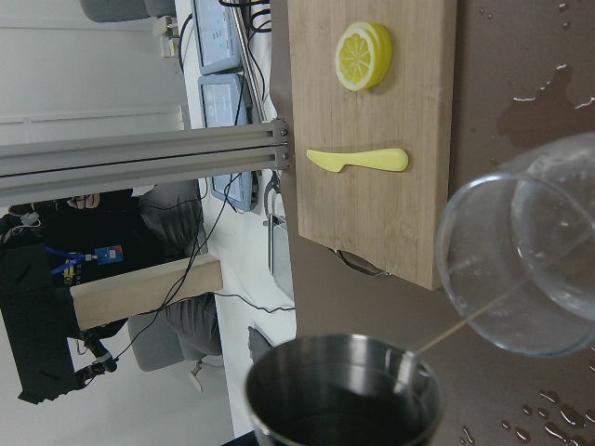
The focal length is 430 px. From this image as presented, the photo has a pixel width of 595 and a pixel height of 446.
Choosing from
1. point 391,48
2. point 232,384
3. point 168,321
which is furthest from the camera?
point 168,321

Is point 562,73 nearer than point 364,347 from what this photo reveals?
No

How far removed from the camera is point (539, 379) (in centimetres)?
35.9

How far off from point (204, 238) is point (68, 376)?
524 millimetres

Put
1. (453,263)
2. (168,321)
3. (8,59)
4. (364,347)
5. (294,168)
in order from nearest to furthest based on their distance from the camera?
(453,263), (364,347), (294,168), (168,321), (8,59)

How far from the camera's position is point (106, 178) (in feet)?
1.63

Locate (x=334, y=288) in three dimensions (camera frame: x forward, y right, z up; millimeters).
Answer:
(593, 50, -86)

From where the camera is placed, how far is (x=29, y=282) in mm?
1025

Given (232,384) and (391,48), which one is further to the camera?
(232,384)

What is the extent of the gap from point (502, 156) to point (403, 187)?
9.8 cm

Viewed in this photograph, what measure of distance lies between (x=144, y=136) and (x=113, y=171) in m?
0.06

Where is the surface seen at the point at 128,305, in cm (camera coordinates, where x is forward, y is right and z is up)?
(116.3, -45.5, -21.4)

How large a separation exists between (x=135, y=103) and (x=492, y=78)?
2291mm

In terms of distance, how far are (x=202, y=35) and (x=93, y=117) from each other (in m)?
1.50

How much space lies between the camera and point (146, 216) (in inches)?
58.84

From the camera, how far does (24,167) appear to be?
449 mm

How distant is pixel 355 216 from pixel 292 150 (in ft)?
0.53

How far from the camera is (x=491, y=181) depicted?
16.5cm

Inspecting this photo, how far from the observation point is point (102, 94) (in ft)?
7.30

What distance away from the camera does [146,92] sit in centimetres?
233.7

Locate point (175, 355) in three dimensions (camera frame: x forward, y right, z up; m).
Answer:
(2.442, -0.693, -0.734)

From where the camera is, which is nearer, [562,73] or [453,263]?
[453,263]

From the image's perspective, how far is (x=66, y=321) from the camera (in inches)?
42.72
